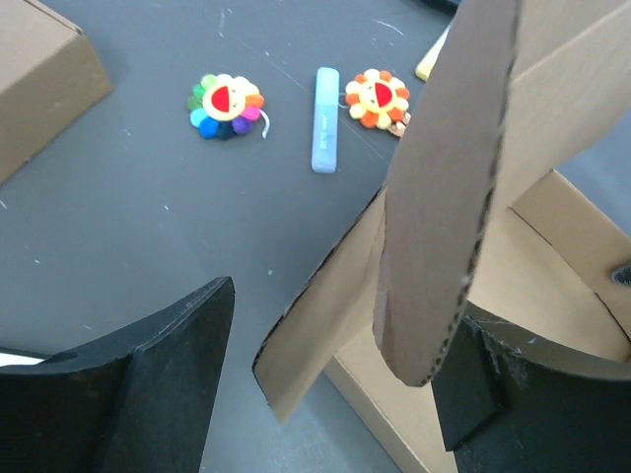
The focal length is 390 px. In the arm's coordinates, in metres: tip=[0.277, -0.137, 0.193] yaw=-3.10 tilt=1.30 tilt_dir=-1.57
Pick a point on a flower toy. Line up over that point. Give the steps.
Flower toy: at (227, 102)
Where the gripper would land: (290, 351)
Offset right in the picture ≈ -0.070 m
Offset up in the picture ≈ 0.219 m
Picture right, in the arm's axes = (cos(yaw), sin(yaw)) = (cos(-3.10), sin(-3.10)) = (-0.999, -0.042)
Picture up, in the arm's axes = (-sin(yaw), cos(yaw)) = (0.042, -0.999)
Move = offset right × picture right + offset up × picture up = -0.070 × (-0.999, -0.042) + 0.219 × (0.042, -0.999) = (0.079, -0.216) m
Target = tip + move = (0.277, -0.137) + (0.079, -0.216) = (0.356, -0.353) m
Length of the move = √(0.079² + (-0.216)²) = 0.230 m
Lined up before the move (within 0.02 m)? 0.230 ≥ 0.02, so no
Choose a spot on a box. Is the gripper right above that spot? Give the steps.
Box: at (53, 76)
Where the gripper would land: (290, 351)
Offset right in the picture ≈ -0.203 m
Offset up in the picture ≈ 0.201 m
Picture right, in the arm's axes = (cos(yaw), sin(yaw)) = (cos(-3.10), sin(-3.10)) = (-0.999, -0.042)
Picture up, in the arm's axes = (-sin(yaw), cos(yaw)) = (0.042, -0.999)
Move = offset right × picture right + offset up × picture up = -0.203 × (-0.999, -0.042) + 0.201 × (0.042, -0.999) = (0.211, -0.192) m
Target = tip + move = (0.277, -0.137) + (0.211, -0.192) = (0.488, -0.329) m
Length of the move = √(0.211² + (-0.192)²) = 0.285 m
Lined up (within 0.02 m)? 0.285 ≥ 0.02, so no
